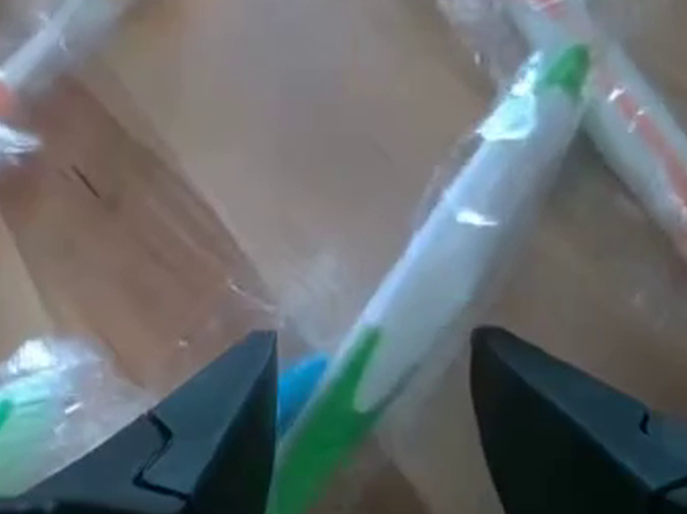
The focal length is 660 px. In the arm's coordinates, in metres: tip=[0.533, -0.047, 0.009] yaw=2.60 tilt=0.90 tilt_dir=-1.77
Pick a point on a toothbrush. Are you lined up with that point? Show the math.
Toothbrush: at (425, 292)
Spot straight below the gripper: (385, 350)
Error right in the picture: about 0.008 m
Error up in the picture: about 0.007 m
Picture right, in the arm's axes = (cos(yaw), sin(yaw)) = (cos(2.60), sin(2.60)) = (-0.857, 0.516)
Picture up, in the arm's axes = (-sin(yaw), cos(yaw)) = (-0.516, -0.857)
Move = error right * picture right + error up * picture up = 0.008 * (-0.857, 0.516) + 0.007 * (-0.516, -0.857) = (-0.010, -0.002) m
New position = tip + move = (0.533, -0.047) + (-0.010, -0.002) = (0.523, -0.049) m
Length of the move = sqrt((-0.010)^2 + (-0.002)^2) = 0.010 m
Lined up (within 0.02 m)? 0.010 < 0.02, so yes
